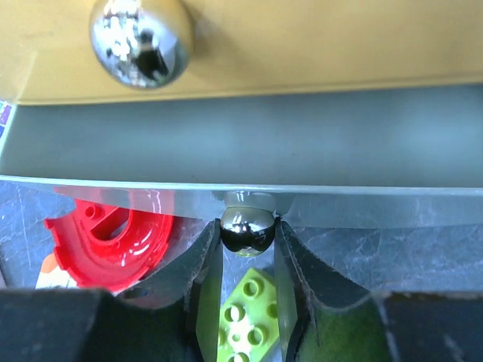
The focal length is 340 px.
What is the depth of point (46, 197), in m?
0.264
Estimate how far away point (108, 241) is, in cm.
21.2
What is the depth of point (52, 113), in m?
0.161
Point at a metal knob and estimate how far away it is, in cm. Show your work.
Location: (139, 27)
Edge pixels: (92, 44), (191, 44)
Apparent size = 191 - 92 = 99 px
Actual size ≈ 2.1 cm
Distance from the camera = focal length * actual size / apparent size = 340 * 2.1 / 99 = 7.2 cm
